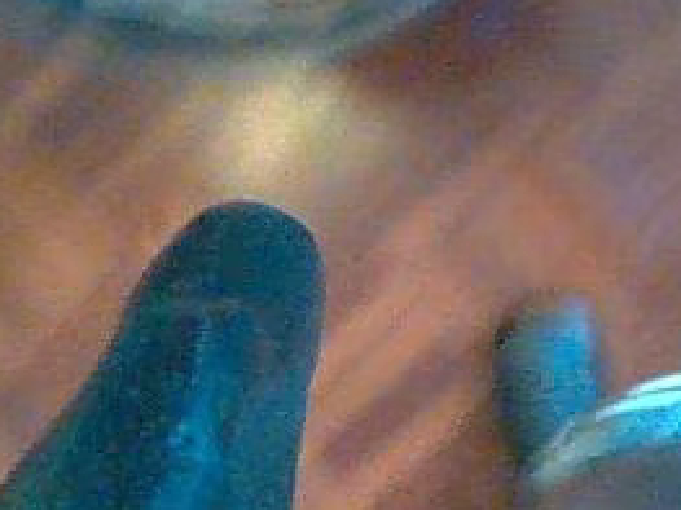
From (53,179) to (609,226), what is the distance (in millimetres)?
331

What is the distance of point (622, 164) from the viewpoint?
0.600 m

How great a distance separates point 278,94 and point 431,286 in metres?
0.145

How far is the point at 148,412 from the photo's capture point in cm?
6.6

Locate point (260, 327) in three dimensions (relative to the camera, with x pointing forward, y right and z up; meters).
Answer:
(0.078, -0.006, -0.005)

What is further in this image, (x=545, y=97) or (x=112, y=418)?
(x=545, y=97)

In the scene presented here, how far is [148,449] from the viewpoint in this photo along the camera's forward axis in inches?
2.52

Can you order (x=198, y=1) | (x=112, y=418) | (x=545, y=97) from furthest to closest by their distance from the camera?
1. (x=545, y=97)
2. (x=198, y=1)
3. (x=112, y=418)

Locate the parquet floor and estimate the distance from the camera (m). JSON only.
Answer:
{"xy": [423, 208], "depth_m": 0.617}

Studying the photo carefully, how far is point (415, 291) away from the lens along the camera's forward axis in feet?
2.041

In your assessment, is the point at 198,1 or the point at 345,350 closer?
the point at 198,1

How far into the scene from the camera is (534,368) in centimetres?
59.3

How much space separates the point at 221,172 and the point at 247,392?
56.4cm

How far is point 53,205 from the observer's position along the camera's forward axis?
0.641m

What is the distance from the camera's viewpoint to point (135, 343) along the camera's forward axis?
2.86 inches

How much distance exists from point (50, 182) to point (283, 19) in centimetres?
29.7

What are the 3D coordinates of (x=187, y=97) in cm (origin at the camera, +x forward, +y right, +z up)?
(62.5, -9.0, 9.3)

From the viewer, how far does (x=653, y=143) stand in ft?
1.957
